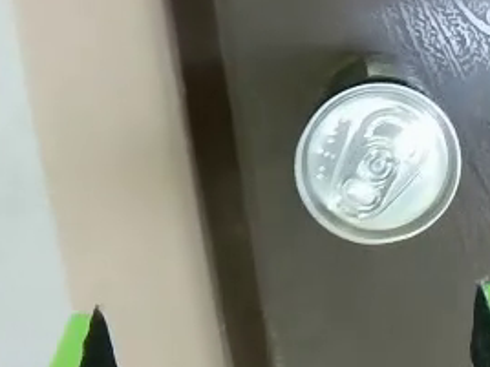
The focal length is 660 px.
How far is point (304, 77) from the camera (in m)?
0.32
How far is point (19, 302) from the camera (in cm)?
37.6
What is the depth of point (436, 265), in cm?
32.8
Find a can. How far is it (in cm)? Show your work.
Pixel: (379, 159)
Edges: (332, 233), (425, 93)
Size in the image = sqrt((425 - 332)^2 + (233 - 93)^2) = 168 px
True size ≈ 5.3 cm
Depth = focal length * true size / size in the image = 660 * 5.3 / 168 = 20.8 cm
